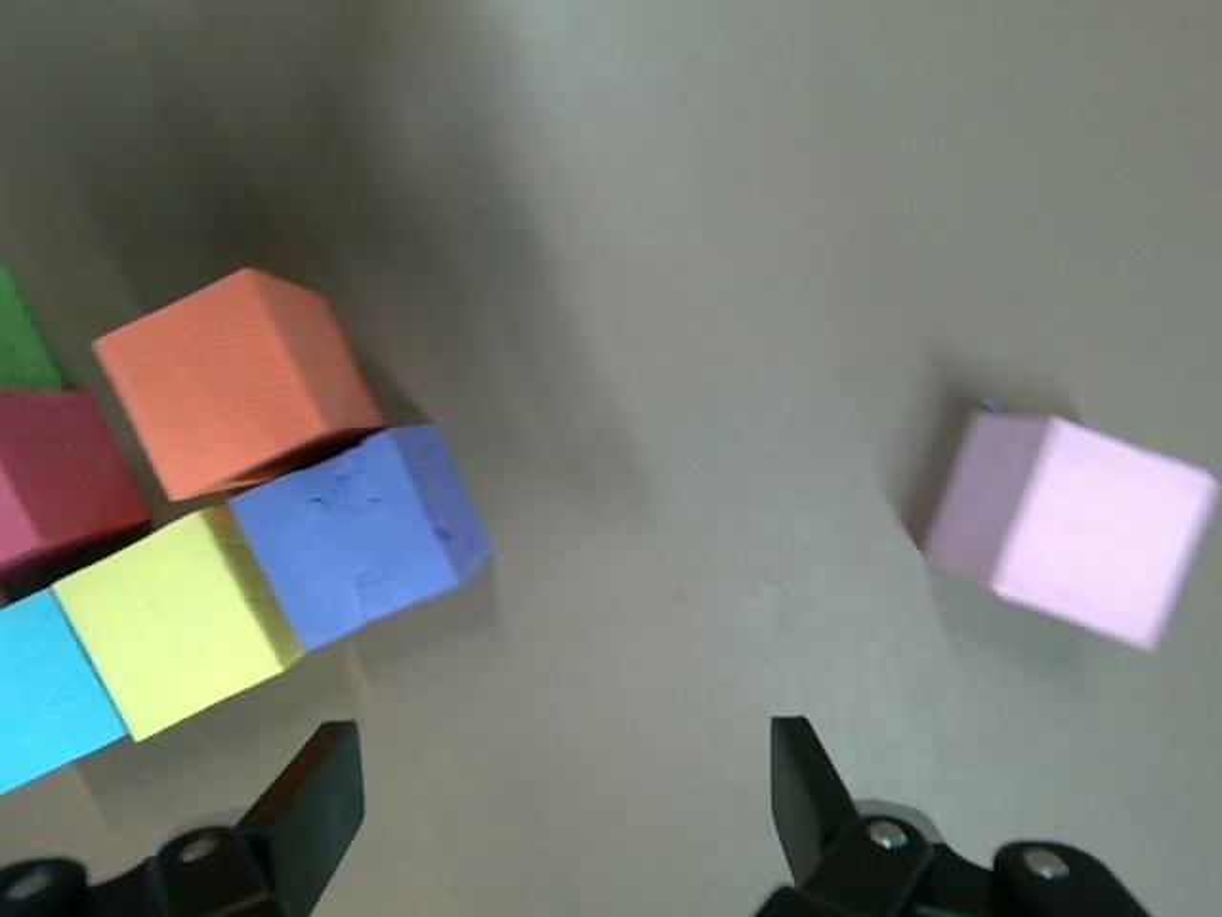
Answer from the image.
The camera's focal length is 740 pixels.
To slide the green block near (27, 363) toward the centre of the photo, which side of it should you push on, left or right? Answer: left
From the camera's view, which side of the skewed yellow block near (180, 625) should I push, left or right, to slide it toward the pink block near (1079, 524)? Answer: left
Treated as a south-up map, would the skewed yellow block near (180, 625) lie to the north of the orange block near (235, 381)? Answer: yes
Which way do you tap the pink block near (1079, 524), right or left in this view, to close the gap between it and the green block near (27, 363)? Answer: left
